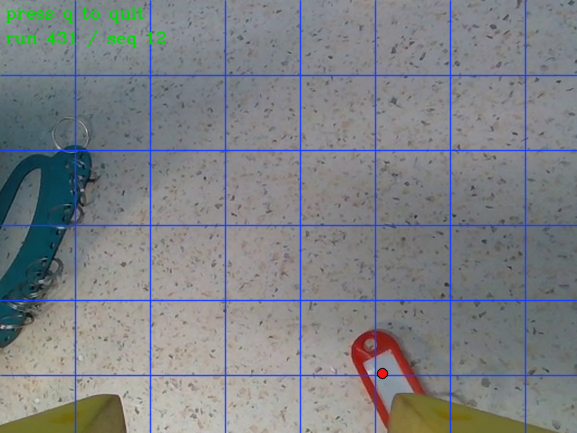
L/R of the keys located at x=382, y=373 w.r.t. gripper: right
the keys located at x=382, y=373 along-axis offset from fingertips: 8.7 centimetres
